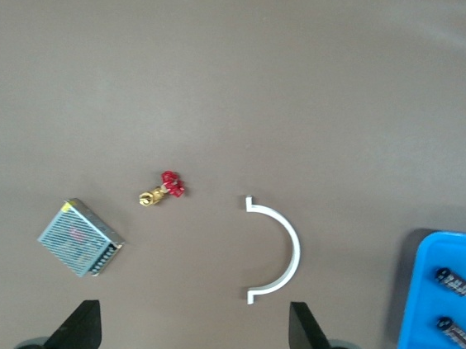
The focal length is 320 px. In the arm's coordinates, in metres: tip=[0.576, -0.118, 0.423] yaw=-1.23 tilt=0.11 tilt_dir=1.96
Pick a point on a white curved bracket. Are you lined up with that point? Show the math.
White curved bracket: pixel (281, 281)
Going straight down, the gripper lands at: (235, 210)
Offset right in the image: about 0.082 m
Offset up in the image: about -0.128 m
Image right, in the arm's axes = (cos(yaw), sin(yaw)) = (cos(-1.23), sin(-1.23)) = (0.334, -0.942)
Image up, in the arm's axes = (-sin(yaw), cos(yaw)) = (0.942, 0.334)
Move = offset right * image right + offset up * image up = 0.082 * (0.334, -0.942) + (-0.128) * (0.942, 0.334) = (-0.093, -0.120) m
Target = tip + move = (0.576, -0.118) + (-0.093, -0.120) = (0.483, -0.238) m
Distance to move = sqrt((-0.093)^2 + (-0.120)^2) = 0.152 m
Lined up (within 0.02 m)? 0.152 >= 0.02, so no
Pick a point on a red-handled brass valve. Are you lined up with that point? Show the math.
Red-handled brass valve: pixel (173, 184)
Going straight down, the gripper lands at: (235, 210)
Offset right in the image: about -0.104 m
Offset up in the image: about 0.051 m
Image right, in the arm's axes = (cos(yaw), sin(yaw)) = (cos(-1.23), sin(-1.23)) = (0.334, -0.942)
Image up, in the arm's axes = (-sin(yaw), cos(yaw)) = (0.942, 0.334)
Move = offset right * image right + offset up * image up = -0.104 * (0.334, -0.942) + 0.051 * (0.942, 0.334) = (0.013, 0.115) m
Target = tip + move = (0.576, -0.118) + (0.013, 0.115) = (0.589, -0.003) m
Distance to move = sqrt(0.013^2 + 0.115^2) = 0.116 m
Lined up (within 0.02 m)? 0.116 >= 0.02, so no
